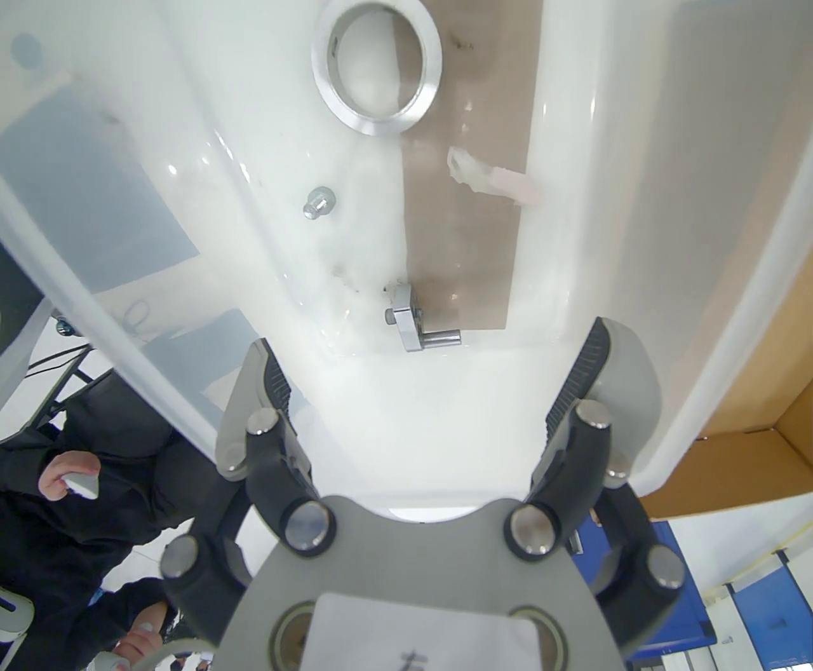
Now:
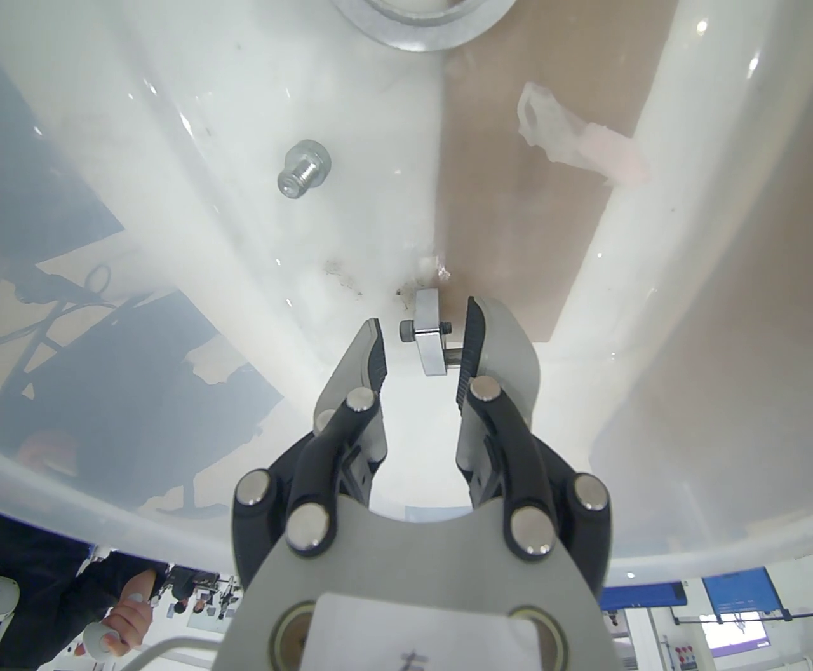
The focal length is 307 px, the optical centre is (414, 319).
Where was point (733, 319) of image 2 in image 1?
[631, 294]
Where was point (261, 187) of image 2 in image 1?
[291, 216]
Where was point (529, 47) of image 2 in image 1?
[448, 127]
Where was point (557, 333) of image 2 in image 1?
[510, 321]
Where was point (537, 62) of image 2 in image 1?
[454, 135]
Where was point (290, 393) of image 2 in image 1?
[305, 384]
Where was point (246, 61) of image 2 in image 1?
[285, 142]
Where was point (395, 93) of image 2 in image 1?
[372, 157]
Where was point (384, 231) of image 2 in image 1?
[372, 243]
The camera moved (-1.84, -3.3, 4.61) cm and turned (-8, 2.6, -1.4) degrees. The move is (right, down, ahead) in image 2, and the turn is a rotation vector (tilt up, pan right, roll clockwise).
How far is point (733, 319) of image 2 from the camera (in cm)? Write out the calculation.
In image 1: (631, 294)
Lens distortion: too large to triangulate
Depth ≈ 11.6 cm
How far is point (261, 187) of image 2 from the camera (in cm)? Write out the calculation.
In image 1: (291, 216)
Lens distortion: small
With the camera's turn undone = (291, 216) rotated by (8, -2.6, 1.4) degrees = (270, 159)
Shift in y = 159 − 187 = -28 px
Pixels from centre = 159 − 319 = -160 px
Depth = (focal length × move down − pixels from centre × move ahead) ÷ shift = (307 × (-3.3) − (-160) × 4.61) ÷ (-28) = (-1013.1 − (-737.6)) ÷ (-28) = -275.5 ÷ (-28) = 9.8 cm
